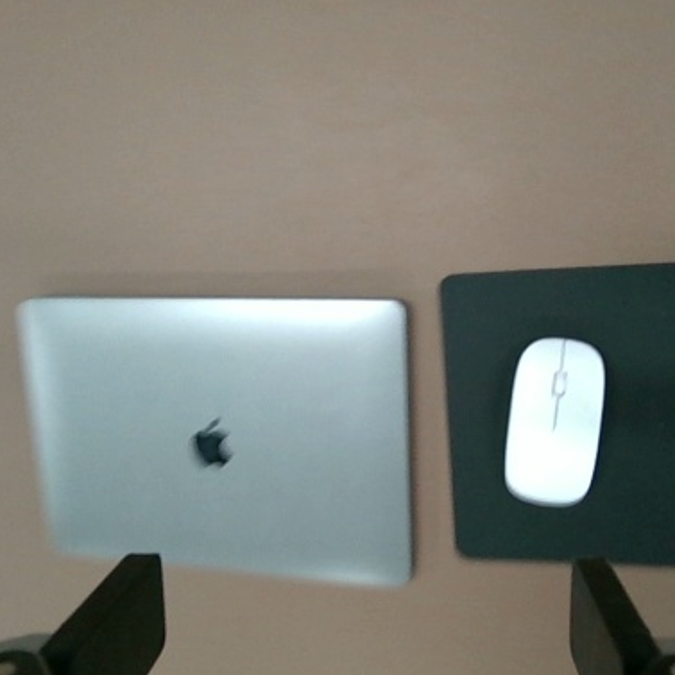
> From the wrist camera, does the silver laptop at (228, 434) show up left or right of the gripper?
left
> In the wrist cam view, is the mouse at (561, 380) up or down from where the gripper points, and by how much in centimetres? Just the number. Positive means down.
-0.4
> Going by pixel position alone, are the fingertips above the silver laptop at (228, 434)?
no
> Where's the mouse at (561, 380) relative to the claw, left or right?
right
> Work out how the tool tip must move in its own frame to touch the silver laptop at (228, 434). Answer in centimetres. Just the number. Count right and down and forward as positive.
-12.5, 4.6, 34.7
